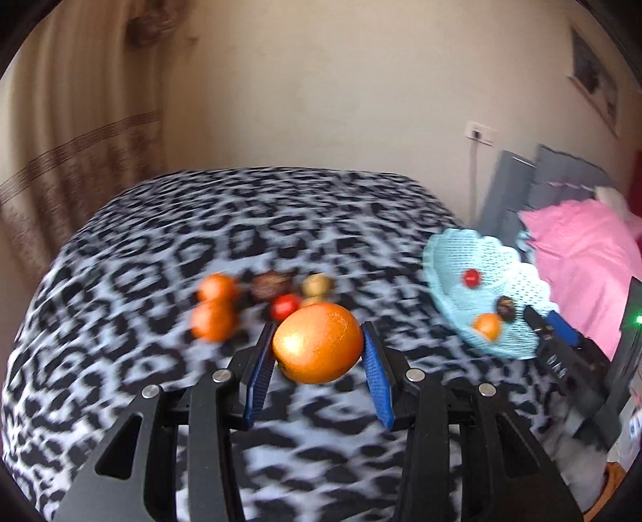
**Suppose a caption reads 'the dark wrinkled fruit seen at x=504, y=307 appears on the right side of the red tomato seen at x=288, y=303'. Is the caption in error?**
no

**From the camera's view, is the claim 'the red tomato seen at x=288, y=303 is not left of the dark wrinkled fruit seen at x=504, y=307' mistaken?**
yes

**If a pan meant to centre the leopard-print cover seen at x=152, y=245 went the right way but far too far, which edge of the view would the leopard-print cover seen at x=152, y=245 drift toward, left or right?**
right

